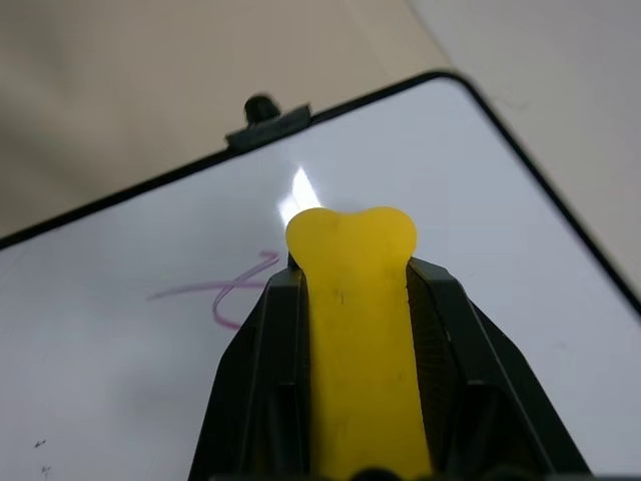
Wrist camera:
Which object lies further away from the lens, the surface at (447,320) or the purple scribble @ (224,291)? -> The purple scribble @ (224,291).
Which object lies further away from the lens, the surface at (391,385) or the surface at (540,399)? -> The surface at (391,385).
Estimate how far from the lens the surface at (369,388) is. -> 8.3 cm.
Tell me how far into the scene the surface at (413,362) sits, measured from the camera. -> 8.7 cm.
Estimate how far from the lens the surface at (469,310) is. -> 7.5 cm.
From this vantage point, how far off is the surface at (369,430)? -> 7.9 cm.
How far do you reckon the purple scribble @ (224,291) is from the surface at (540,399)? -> 8.7 cm.
